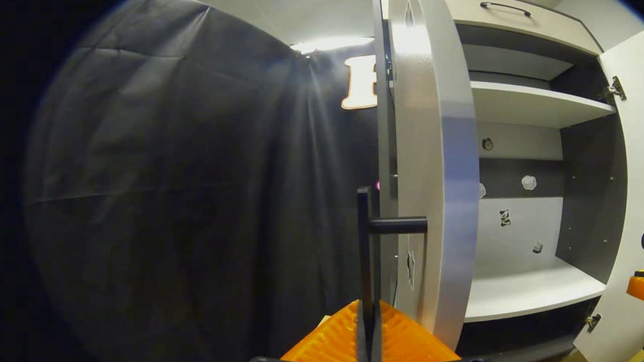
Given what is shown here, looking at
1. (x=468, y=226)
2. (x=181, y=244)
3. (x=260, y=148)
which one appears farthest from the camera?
(x=260, y=148)

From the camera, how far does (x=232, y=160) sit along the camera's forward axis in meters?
0.74

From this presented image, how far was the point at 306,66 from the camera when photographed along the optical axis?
94.9 centimetres

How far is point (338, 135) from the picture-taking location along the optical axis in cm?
88.3

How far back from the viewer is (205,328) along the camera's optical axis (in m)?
0.55

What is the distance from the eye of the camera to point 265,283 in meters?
0.77

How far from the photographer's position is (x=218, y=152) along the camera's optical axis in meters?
0.70

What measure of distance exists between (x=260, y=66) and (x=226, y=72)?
164mm

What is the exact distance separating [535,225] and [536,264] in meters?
0.10

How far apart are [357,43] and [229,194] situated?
856 millimetres

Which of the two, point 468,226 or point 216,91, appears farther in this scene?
point 216,91

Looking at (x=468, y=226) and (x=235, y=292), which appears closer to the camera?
(x=468, y=226)

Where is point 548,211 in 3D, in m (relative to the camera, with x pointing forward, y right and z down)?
(0.320, 0.468, 0.063)

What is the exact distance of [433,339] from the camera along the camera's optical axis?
7.1 cm

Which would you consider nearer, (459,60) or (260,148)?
(459,60)

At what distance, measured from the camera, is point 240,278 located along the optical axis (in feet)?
2.30

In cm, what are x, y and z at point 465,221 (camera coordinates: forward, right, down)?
(8.2, 5.8, 1.8)

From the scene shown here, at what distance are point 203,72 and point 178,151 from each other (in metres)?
0.31

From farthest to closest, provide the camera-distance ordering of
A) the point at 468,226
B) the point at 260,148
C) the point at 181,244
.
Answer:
the point at 260,148
the point at 181,244
the point at 468,226

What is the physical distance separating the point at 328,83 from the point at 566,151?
2.846 ft

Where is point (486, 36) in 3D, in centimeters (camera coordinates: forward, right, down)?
(25.8, 25.6, -29.8)

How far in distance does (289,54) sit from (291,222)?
827 millimetres

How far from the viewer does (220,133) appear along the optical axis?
0.71 m
